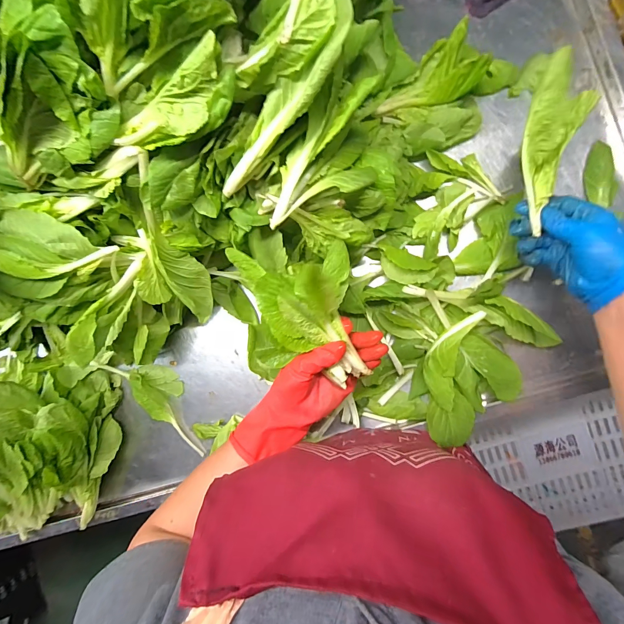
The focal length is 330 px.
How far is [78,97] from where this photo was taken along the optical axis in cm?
27.3

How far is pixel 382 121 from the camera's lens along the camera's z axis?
419 millimetres

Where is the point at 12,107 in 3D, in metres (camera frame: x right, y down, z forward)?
(-0.240, -0.163, 0.266)

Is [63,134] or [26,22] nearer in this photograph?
[26,22]

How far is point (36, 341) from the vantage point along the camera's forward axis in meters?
0.48

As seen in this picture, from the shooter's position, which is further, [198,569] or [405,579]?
[198,569]

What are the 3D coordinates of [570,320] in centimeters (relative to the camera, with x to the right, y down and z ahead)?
(33.4, 1.1, 42.9)

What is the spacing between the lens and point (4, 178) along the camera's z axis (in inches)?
13.41

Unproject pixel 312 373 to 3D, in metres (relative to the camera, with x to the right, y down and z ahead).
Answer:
(0.001, 0.064, 0.344)

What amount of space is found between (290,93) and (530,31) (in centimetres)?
36.7

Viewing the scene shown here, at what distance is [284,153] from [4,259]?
0.32m

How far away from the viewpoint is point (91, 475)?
0.48 meters

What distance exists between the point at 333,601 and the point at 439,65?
0.53 meters

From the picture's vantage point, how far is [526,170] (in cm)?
35.4

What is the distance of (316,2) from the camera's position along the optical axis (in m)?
0.28

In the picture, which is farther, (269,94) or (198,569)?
(269,94)

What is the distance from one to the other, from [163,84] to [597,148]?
1.673 feet

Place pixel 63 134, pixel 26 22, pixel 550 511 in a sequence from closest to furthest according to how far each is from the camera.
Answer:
pixel 26 22 < pixel 63 134 < pixel 550 511

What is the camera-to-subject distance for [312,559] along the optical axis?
0.20m

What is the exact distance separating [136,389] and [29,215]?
10.44 inches

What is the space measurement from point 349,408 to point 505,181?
36.9cm

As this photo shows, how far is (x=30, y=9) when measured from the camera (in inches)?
9.58

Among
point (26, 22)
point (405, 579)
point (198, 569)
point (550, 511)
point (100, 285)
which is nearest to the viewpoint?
point (405, 579)
